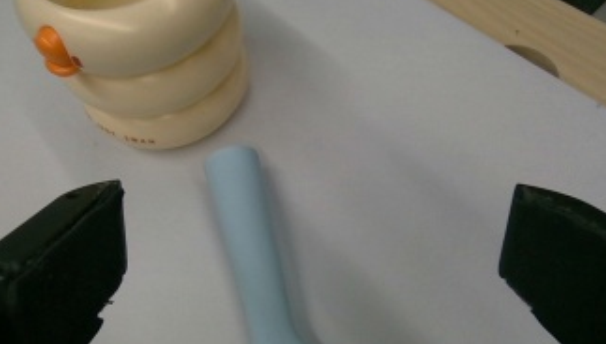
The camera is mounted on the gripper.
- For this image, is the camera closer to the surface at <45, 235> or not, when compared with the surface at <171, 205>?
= Yes
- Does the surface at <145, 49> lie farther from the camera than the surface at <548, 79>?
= No
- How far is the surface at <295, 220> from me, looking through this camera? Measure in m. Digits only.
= 0.223
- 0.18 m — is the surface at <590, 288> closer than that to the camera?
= Yes
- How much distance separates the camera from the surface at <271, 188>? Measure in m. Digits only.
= 0.232
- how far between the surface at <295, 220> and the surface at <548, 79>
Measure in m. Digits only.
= 0.188
